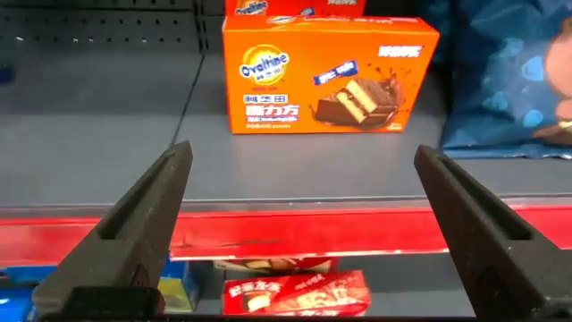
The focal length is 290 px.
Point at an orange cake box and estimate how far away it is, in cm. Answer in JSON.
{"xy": [326, 72], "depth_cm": 25.6}
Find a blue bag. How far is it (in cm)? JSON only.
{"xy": [509, 119], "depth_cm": 25.7}
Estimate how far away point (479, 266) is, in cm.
8.2
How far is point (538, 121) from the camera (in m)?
0.25
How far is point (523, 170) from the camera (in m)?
0.27
